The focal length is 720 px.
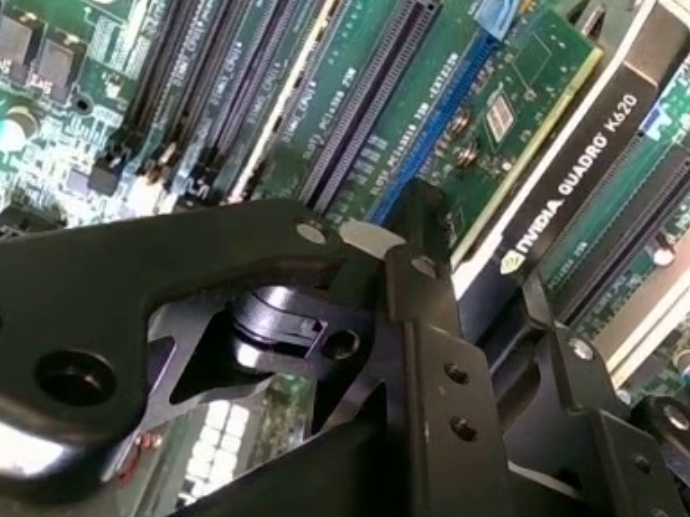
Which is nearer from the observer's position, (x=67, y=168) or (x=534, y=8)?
(x=534, y=8)

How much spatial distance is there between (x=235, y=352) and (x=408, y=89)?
3.80 inches

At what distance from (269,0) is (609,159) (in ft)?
0.308

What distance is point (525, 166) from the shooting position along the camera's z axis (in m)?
0.124

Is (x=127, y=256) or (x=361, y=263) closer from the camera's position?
(x=127, y=256)

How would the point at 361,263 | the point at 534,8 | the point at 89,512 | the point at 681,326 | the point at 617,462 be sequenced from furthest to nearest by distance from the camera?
1. the point at 681,326
2. the point at 534,8
3. the point at 361,263
4. the point at 617,462
5. the point at 89,512

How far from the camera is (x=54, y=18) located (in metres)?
0.181

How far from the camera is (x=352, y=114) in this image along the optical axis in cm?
18.3

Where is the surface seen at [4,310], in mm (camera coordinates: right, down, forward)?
(-32, 5, 72)

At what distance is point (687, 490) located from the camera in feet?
0.340

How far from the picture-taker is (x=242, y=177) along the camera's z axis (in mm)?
194

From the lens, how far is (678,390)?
221mm

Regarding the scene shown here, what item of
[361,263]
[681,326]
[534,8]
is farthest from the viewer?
[681,326]

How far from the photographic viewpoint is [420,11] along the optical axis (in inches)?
6.42

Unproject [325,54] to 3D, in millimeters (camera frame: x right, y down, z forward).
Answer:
(-5, -50, 179)

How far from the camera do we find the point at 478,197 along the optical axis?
136mm

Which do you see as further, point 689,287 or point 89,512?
point 689,287

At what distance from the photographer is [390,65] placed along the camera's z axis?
173mm

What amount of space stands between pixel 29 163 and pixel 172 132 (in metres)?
0.042

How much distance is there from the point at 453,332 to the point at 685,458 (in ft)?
0.140

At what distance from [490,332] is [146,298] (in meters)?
0.073

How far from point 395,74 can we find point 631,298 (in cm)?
9.5

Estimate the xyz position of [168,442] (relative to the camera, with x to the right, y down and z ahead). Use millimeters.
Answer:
(-48, 51, 203)
